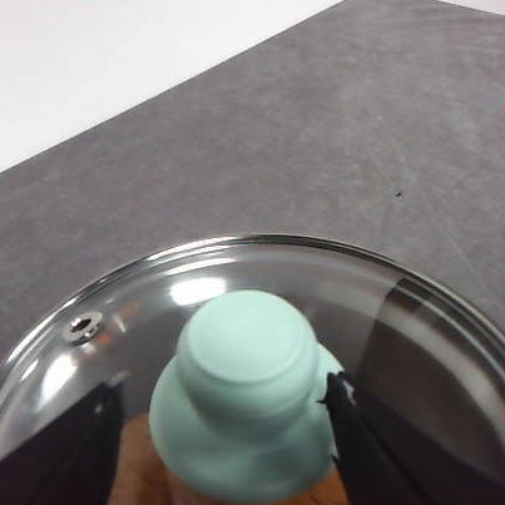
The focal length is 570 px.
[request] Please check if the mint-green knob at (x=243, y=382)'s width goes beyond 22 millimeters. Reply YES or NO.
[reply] YES.
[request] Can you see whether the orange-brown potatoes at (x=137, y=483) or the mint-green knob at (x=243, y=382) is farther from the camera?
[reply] The orange-brown potatoes is more distant.
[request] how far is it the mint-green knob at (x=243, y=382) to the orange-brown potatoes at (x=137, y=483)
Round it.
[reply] About 0.06 meters apart.
